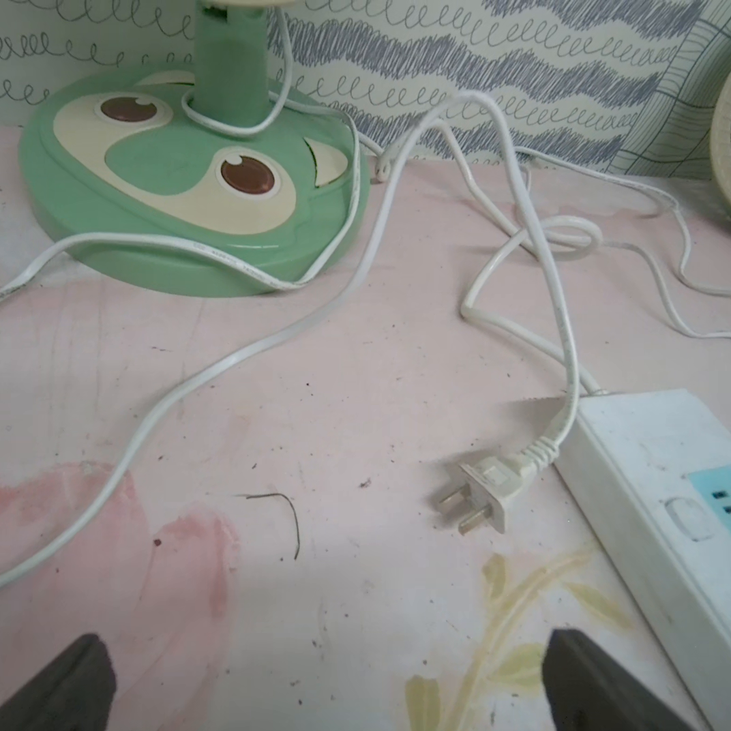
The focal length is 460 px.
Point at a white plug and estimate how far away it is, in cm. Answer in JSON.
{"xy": [499, 479], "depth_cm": 18.7}
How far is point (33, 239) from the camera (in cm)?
26.5
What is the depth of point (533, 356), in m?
0.270
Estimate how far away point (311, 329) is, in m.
0.255
